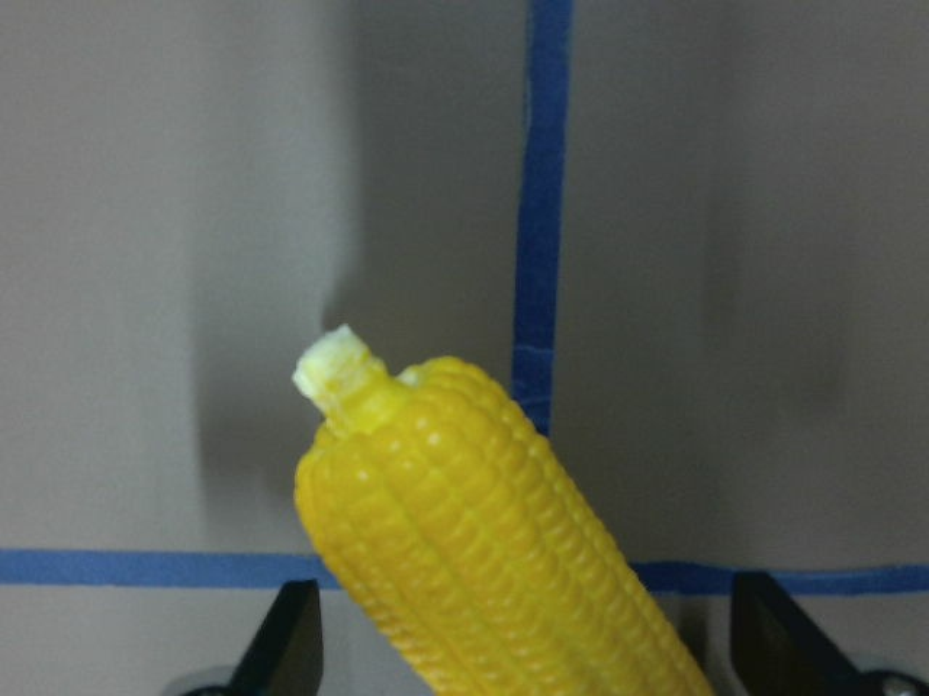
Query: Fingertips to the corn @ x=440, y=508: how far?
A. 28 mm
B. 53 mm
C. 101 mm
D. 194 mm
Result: B.
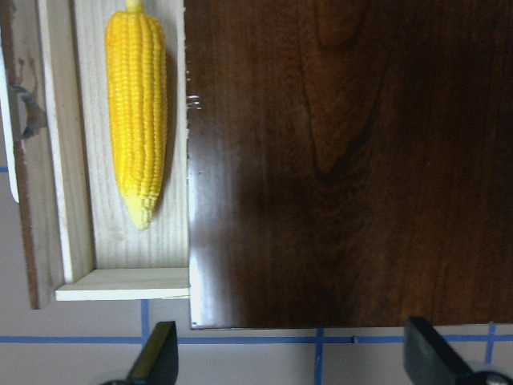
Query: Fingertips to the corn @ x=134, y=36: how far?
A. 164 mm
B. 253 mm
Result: B.
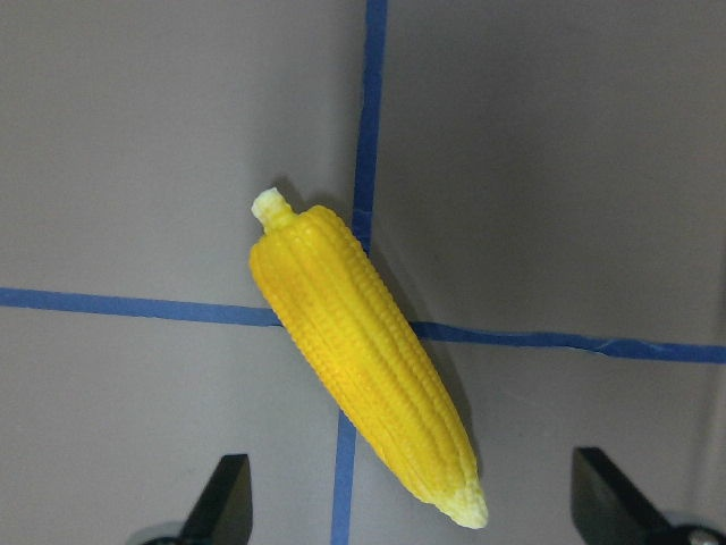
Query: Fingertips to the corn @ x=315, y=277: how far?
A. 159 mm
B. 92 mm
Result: B.
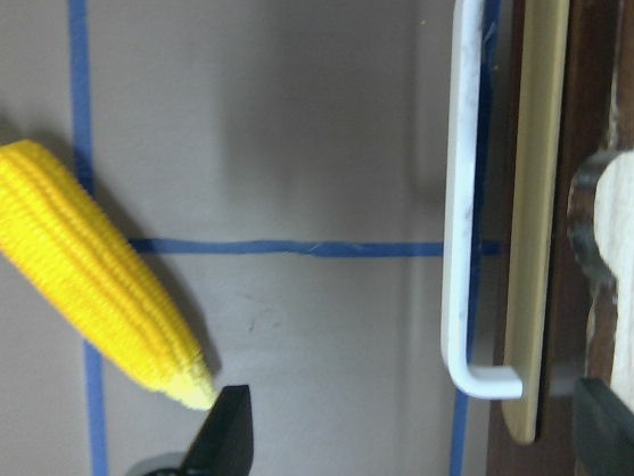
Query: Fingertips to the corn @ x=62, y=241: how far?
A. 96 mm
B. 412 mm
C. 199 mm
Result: C.
